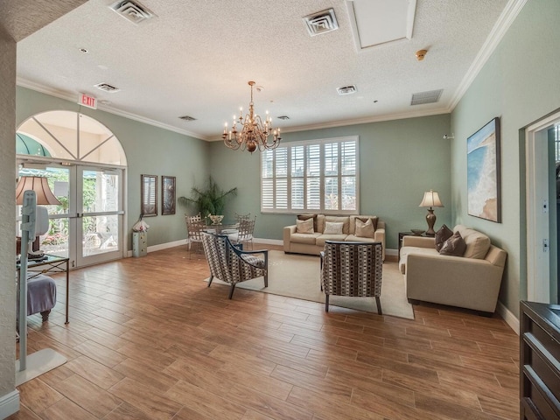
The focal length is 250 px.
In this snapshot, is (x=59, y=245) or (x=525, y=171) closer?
(x=525, y=171)

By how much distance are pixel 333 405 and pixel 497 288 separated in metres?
2.46

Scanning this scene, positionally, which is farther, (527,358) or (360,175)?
(360,175)

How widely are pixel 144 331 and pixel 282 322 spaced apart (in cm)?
146

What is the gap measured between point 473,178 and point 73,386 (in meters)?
5.27

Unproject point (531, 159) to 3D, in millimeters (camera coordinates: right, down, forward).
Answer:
(2439, -488, 2453)

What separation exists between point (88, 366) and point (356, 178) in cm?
608

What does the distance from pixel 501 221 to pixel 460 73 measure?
8.30 ft

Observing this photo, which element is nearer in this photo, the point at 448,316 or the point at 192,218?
the point at 448,316

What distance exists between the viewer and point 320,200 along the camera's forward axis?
6.95 meters

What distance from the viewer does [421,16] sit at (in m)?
2.71

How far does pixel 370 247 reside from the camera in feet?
9.41

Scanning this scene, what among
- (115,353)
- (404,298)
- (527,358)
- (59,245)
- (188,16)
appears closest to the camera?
(527,358)

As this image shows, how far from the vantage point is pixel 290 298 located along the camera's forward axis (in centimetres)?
353

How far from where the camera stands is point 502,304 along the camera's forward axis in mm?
2984

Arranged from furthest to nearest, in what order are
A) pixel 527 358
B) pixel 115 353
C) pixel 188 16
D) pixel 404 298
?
pixel 404 298 > pixel 188 16 > pixel 115 353 > pixel 527 358

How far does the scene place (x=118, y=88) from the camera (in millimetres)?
4543

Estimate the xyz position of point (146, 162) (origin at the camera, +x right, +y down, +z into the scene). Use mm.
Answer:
(-3372, -1205, 6395)

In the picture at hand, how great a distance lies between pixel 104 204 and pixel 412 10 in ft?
20.8

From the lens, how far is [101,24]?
2.83m

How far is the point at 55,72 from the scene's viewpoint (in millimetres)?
3912

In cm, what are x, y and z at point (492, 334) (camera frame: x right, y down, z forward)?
(216, 127, 258)

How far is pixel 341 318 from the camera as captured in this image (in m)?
2.92
